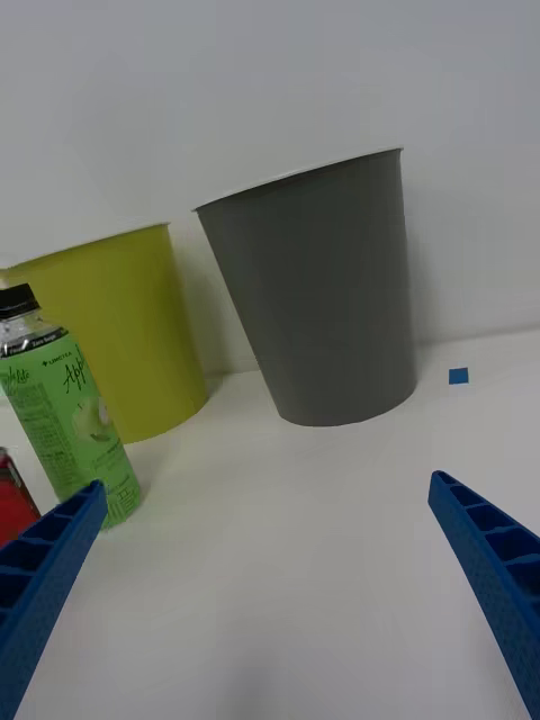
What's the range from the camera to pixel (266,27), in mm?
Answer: around 475mm
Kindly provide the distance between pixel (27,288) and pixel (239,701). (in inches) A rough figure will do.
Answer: around 12in
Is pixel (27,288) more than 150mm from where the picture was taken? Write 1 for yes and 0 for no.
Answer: 1
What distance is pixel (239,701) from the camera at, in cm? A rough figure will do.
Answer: around 21cm
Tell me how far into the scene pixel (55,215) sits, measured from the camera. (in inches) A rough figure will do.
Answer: around 25in
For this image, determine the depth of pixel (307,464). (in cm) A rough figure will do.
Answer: around 38cm
